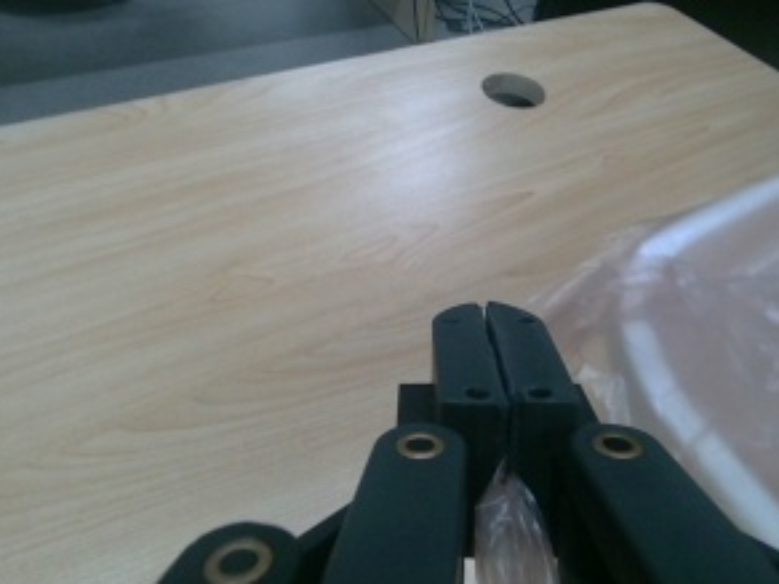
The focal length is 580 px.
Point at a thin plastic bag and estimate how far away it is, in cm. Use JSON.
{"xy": [518, 574], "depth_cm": 7.8}
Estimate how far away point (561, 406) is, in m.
0.079
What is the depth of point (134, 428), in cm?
23.8
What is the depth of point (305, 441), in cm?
24.2
